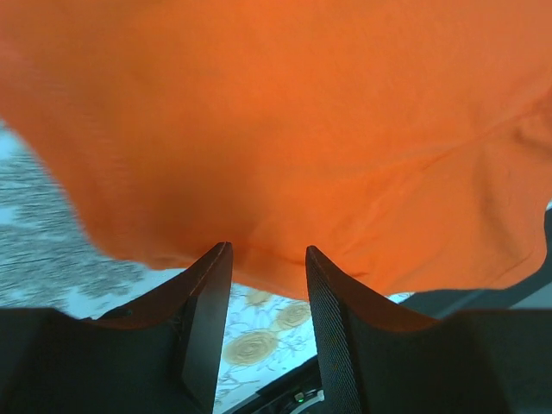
Q: So is the orange cloth at (376,133) left of the fingers, or right of them?
A: Right.
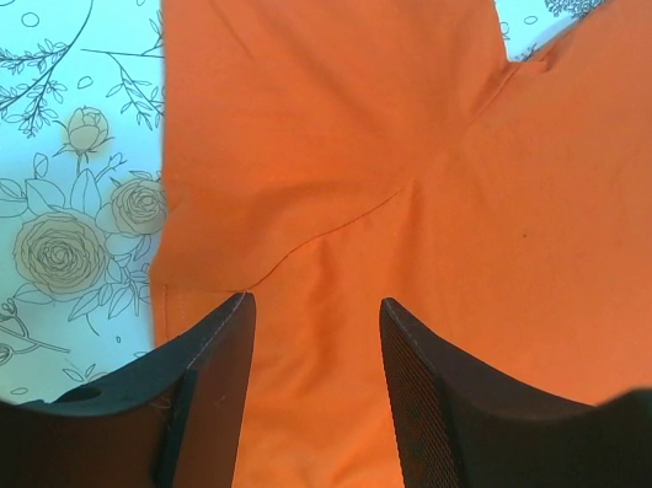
Q: So is the orange cloth at (364,156) left of the fingers, or right of them?
A: Right.
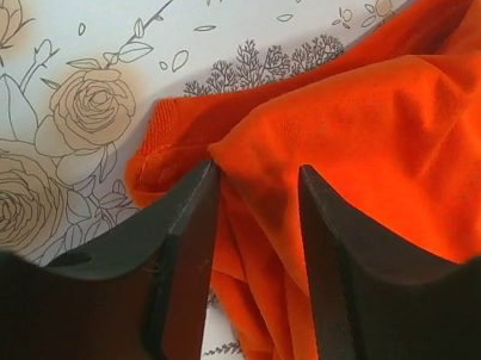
Q: So is the orange cloth at (413,123) left of the fingers, or right of them?
A: Right.
